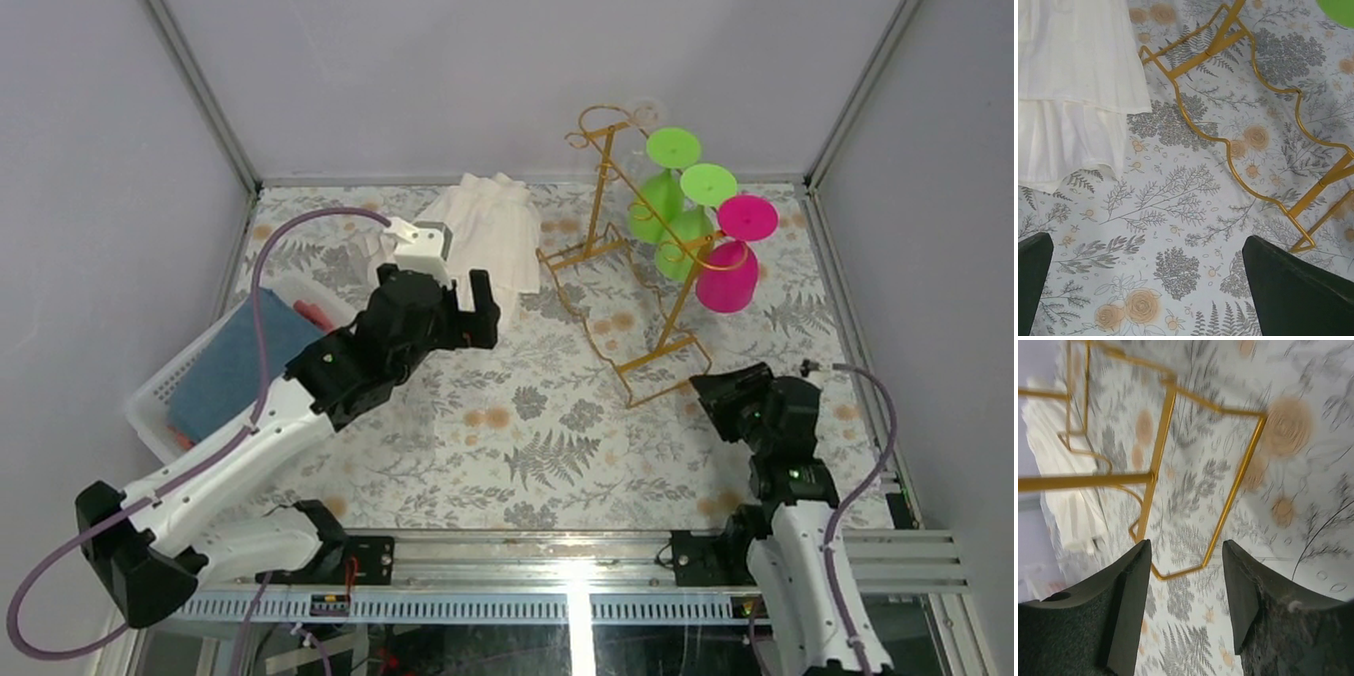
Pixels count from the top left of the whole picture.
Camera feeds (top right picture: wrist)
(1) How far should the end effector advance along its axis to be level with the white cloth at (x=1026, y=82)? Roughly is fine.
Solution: Something like 26 centimetres.
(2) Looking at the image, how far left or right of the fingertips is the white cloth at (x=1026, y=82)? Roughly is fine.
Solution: For the white cloth at (x=1026, y=82): 14 centimetres left.
